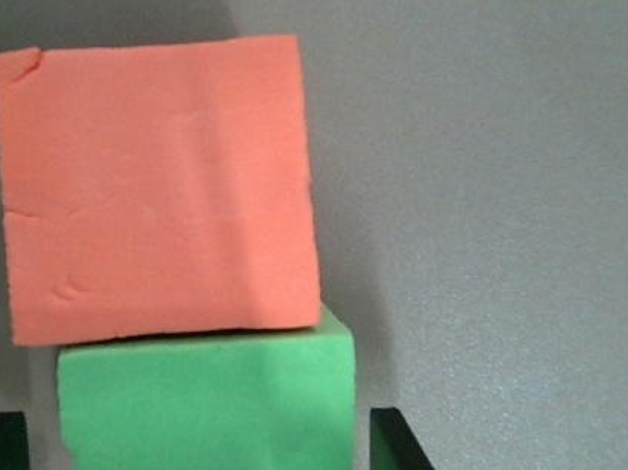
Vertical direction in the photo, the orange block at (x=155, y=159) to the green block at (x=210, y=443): down.
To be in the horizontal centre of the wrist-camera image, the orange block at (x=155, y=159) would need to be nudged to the right.
